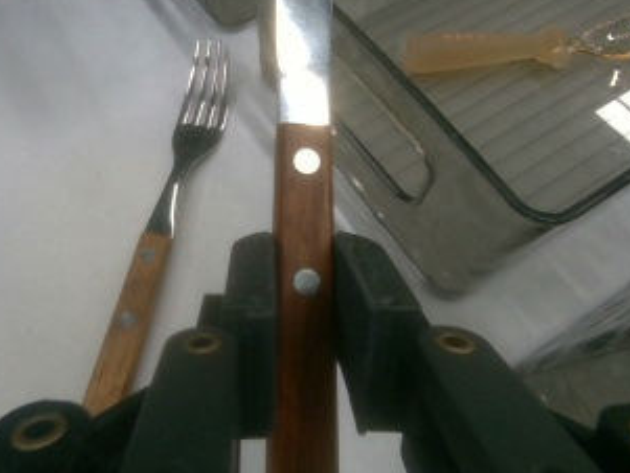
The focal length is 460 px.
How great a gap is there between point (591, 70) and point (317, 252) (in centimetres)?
22.6

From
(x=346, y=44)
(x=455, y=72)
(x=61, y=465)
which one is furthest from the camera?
(x=455, y=72)

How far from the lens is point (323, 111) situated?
9.5 cm

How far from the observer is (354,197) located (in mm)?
209

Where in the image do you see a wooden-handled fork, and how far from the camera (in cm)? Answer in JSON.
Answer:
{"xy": [181, 166], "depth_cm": 20.7}

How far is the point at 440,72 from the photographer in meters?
0.24

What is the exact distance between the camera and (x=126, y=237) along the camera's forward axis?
0.635ft

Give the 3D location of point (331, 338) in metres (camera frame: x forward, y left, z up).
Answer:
(0.087, -0.003, -0.019)

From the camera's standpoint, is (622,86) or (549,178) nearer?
(549,178)

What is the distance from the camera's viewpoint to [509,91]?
0.777 feet

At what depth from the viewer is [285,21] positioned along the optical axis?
9.7 cm

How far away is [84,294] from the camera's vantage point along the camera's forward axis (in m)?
0.18

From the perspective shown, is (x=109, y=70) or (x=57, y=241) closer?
(x=57, y=241)

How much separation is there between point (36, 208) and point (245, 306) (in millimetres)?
174

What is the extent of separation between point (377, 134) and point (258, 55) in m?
0.08

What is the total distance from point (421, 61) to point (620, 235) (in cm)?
11.7

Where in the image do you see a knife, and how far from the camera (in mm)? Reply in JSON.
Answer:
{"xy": [302, 185], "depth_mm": 91}

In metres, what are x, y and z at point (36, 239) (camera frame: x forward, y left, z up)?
(0.190, 0.124, -0.001)

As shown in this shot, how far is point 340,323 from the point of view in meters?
0.09

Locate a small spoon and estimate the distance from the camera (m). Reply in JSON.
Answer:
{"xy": [530, 44], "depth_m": 0.236}
